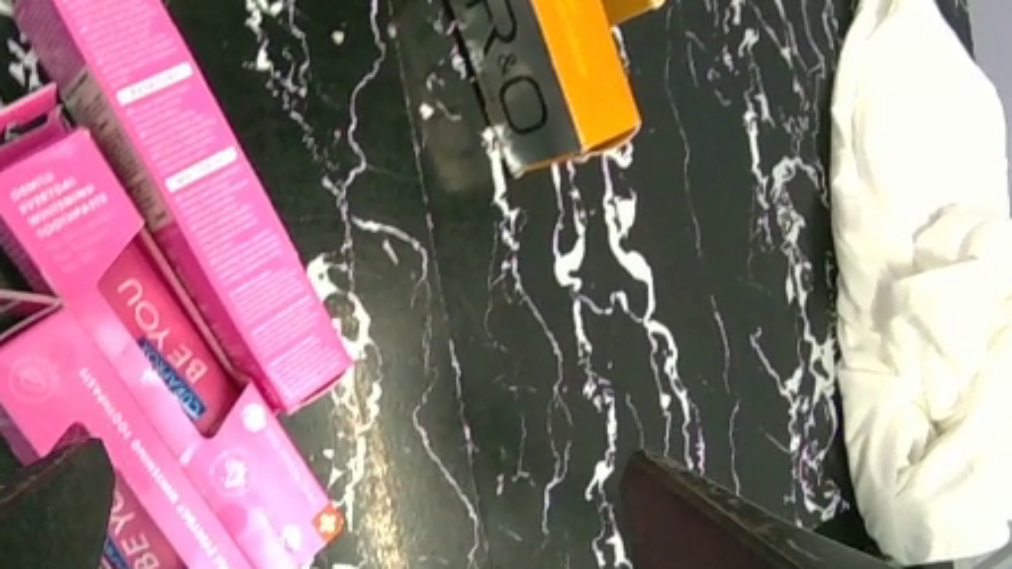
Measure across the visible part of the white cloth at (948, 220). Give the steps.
True span: about 35.8 cm
Edges: (938, 11), (966, 557)
Span in the image = sqrt((966 - 938)^2 + (557 - 11)^2) = 547 px
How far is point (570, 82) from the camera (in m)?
0.354
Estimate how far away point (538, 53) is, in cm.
35.5
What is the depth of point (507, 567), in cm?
39.3
